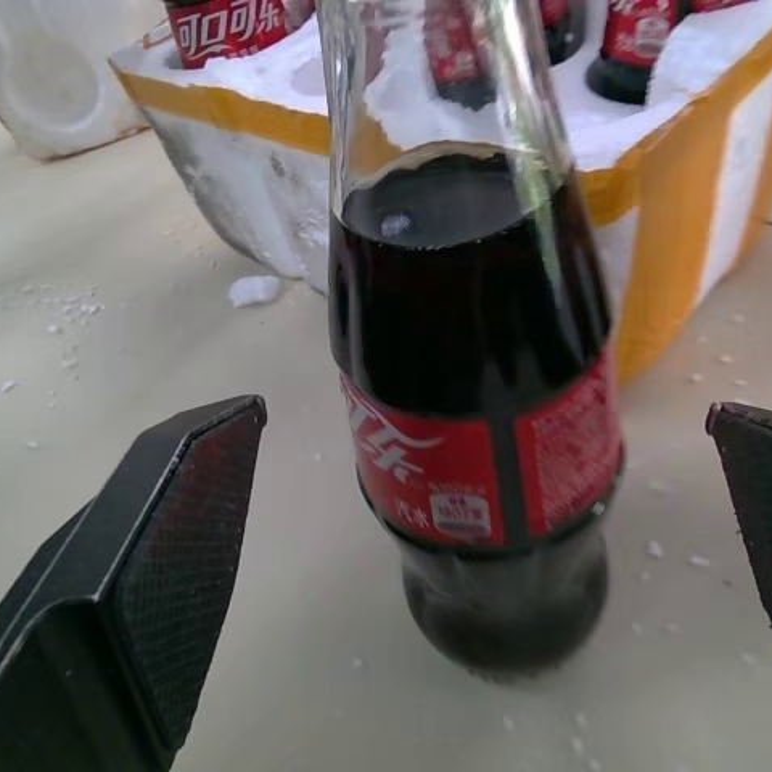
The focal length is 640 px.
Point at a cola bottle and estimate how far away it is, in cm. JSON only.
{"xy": [488, 258], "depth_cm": 9.4}
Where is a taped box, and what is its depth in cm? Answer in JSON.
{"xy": [262, 169], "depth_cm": 24.3}
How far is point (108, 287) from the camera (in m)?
0.348
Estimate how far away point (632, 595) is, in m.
0.183
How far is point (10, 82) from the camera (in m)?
0.427
